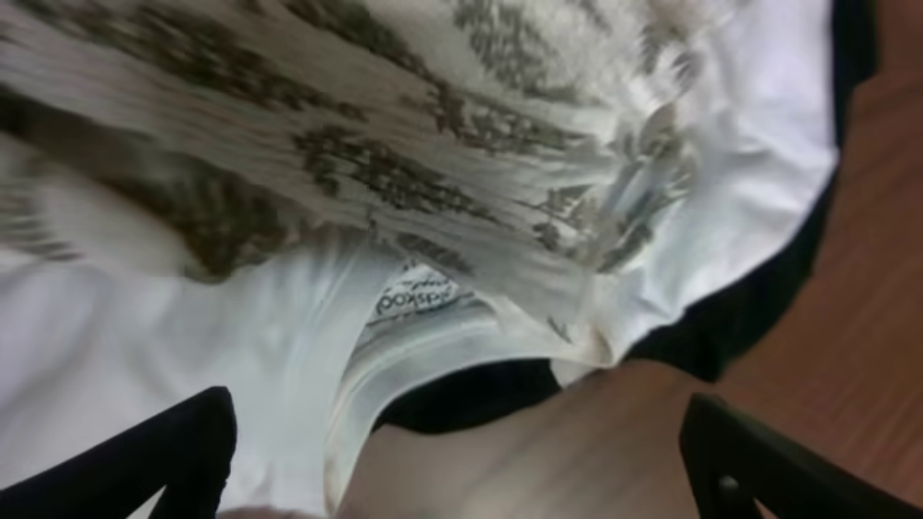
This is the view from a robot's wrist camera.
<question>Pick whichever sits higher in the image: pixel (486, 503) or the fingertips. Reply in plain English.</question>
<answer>The fingertips are higher in the image.</answer>
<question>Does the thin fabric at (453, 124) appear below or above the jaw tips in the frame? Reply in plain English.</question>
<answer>In the frame, the thin fabric at (453, 124) is above the jaw tips.</answer>
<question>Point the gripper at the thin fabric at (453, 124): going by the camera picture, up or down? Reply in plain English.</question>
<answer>Direction: up.</answer>
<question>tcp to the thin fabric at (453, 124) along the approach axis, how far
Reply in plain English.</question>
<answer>Still 8.0 cm.</answer>
